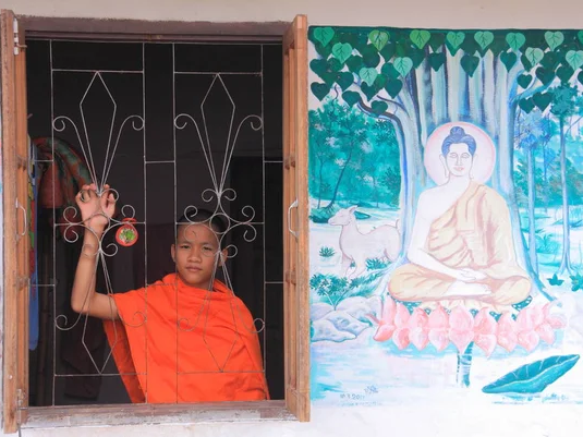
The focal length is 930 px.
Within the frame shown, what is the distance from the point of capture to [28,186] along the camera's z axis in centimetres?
406

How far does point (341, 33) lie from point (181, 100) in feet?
2.60

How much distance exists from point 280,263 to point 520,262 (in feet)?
3.53

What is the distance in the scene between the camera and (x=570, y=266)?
4.16 metres

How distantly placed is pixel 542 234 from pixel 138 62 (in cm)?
198

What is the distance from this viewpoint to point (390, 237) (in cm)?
410

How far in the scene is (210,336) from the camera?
4217mm

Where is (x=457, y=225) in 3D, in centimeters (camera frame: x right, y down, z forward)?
(74, 3, 414)

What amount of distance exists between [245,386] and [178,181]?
3.22 feet

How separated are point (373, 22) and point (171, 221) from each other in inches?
50.3

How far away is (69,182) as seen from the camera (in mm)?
4167

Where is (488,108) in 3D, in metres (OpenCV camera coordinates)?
(0.88, -0.49, 4.15)

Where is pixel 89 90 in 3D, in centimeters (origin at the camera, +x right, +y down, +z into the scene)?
(-91, -58, 419)

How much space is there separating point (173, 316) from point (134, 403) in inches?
16.7

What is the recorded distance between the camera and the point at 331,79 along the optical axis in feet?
13.4

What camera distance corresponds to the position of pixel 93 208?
4.16 meters

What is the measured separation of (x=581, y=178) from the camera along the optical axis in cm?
416

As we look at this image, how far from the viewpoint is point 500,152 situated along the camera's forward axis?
163 inches
